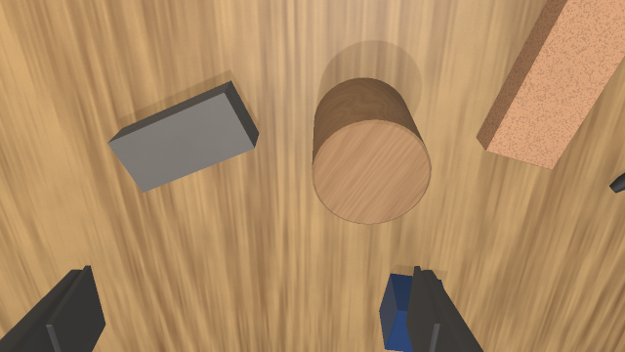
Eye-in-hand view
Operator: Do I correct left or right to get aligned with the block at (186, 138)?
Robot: Looks like left.
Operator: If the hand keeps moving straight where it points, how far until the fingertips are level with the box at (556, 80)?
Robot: Looks like 14.4 centimeters.
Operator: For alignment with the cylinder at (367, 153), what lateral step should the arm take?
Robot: My estimate is 4.0 centimeters right.
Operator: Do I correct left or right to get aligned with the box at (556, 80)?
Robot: Right, that's it.
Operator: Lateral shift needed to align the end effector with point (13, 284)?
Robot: Approximately 20.1 centimeters left.
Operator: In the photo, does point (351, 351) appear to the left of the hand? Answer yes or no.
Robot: No.
